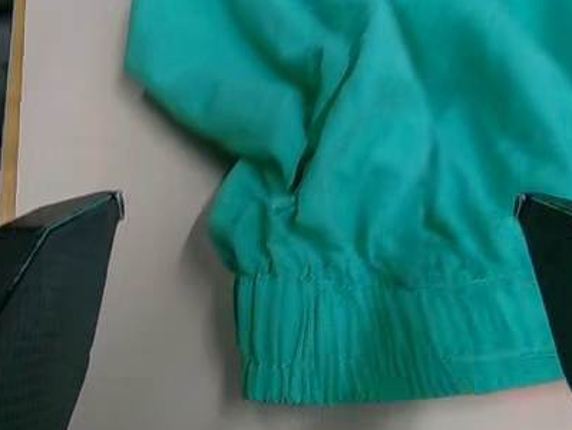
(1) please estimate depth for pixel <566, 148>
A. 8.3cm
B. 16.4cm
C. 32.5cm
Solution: B
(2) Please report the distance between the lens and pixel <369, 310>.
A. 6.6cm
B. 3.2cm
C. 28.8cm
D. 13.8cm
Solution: D
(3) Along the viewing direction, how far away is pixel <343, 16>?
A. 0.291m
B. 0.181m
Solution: B
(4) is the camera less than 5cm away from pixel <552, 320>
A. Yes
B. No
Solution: B
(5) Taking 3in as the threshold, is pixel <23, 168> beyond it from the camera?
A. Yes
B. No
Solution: A
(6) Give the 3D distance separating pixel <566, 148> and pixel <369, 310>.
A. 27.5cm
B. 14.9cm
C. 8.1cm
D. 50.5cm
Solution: C
